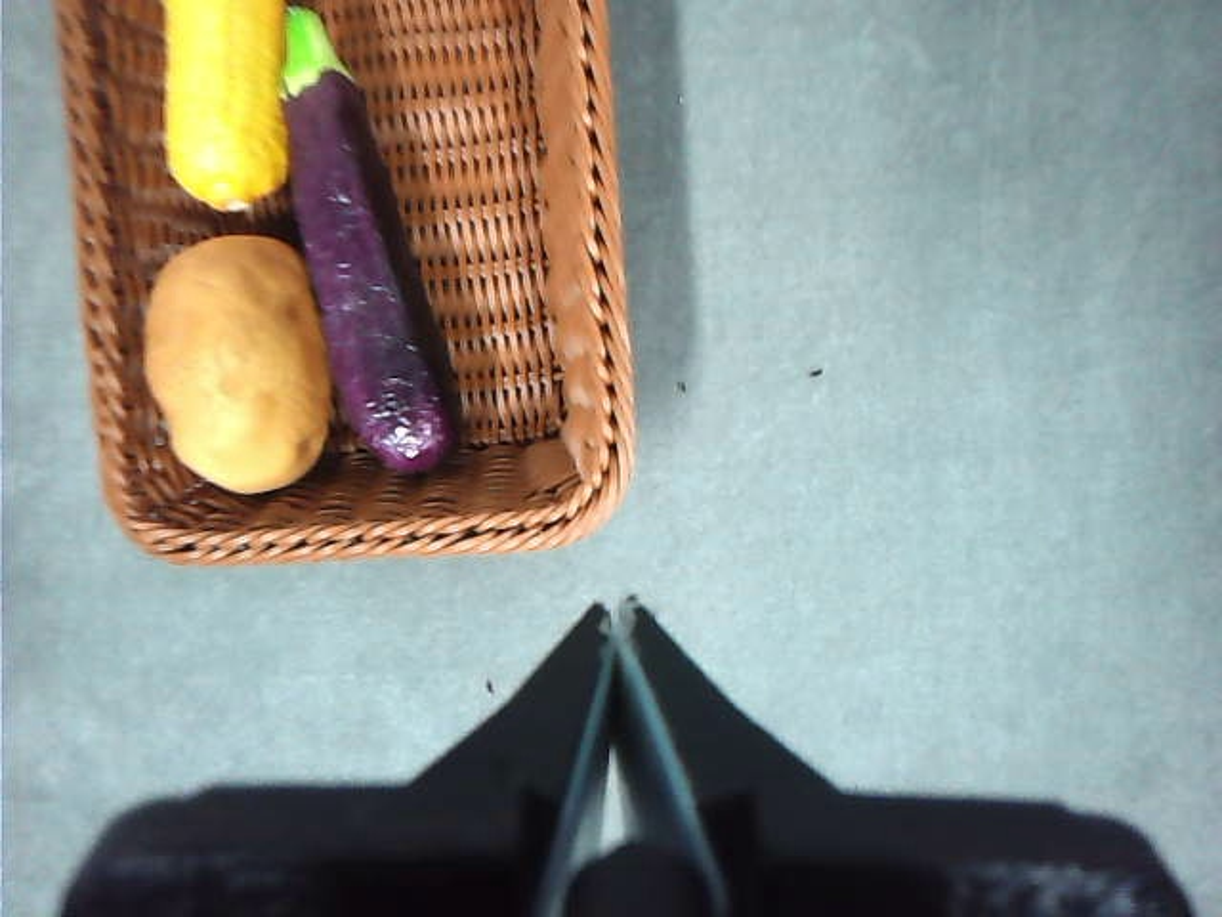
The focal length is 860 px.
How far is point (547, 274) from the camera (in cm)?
34.3
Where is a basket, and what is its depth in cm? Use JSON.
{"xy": [573, 249], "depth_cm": 29.5}
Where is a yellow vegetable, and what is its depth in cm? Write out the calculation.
Location: (226, 96)
Edge pixels: (165, 106), (281, 106)
Apparent size = 281 - 165 = 116 px
Physical size ≈ 3.9 cm
Depth = focal length * physical size / apparent size = 860 * 3.9 / 116 = 28.9 cm
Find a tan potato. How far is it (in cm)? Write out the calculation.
Location: (237, 363)
Edge pixels: (207, 240), (265, 490)
Apparent size = sqrt((265 - 207)^2 + (490 - 240)^2) = 257 px
Physical size ≈ 8.7 cm
Depth = focal length * physical size / apparent size = 860 * 8.7 / 257 = 29.1 cm
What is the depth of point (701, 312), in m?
0.342
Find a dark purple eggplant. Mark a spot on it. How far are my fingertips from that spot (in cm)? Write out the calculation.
Where the fingertips would meet: pixel (625, 621), depth ≈ 13.4 cm
Dark purple eggplant: pixel (363, 287), depth ≈ 30.5 cm
Forward = object depth - fingertip depth = 30.5 - 13.4 = 17.1 cm
Right of the fingertips ≈ -9.3 cm
Down from the fingertips ≈ -8.6 cm
Total distance = sqrt(forward^2 + right^2 + down^2) = sqrt(17.1^2 + (-9.3)^2 + (-8.6)^2) = 21.3 cm
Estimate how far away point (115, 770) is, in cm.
38.3
